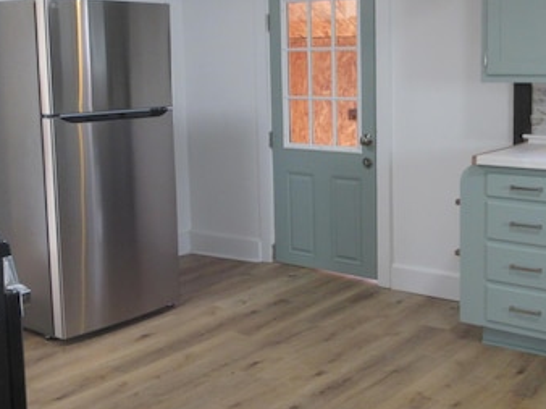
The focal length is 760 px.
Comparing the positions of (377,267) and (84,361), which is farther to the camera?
(377,267)

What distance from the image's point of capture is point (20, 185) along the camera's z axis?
3964 millimetres

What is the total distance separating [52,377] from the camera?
11.7 feet

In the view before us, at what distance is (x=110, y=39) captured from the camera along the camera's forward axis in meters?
3.90

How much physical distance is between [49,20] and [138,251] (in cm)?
130

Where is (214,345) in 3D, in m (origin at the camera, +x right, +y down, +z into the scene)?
(-0.29, 0.70, 3.86)

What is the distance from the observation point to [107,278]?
4079 mm

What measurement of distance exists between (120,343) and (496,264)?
1930mm

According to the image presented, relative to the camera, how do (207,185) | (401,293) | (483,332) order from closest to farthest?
1. (483,332)
2. (401,293)
3. (207,185)

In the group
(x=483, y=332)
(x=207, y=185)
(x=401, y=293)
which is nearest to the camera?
(x=483, y=332)

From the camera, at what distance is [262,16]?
502 centimetres

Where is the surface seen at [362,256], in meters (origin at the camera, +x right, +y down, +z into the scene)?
(0.57, 0.32, 4.76)

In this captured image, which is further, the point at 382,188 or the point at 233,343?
the point at 382,188

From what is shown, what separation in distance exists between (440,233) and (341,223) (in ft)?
2.35

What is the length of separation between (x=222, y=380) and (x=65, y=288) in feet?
3.39

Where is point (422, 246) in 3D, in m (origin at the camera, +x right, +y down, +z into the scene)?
(0.89, 0.25, 4.46)

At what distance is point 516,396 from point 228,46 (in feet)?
10.3

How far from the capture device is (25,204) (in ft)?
13.0

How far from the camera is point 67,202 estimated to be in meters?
3.88

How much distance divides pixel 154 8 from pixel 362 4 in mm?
1255

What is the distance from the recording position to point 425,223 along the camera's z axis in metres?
4.42

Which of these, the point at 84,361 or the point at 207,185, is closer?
the point at 84,361

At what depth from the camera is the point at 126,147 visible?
160 inches
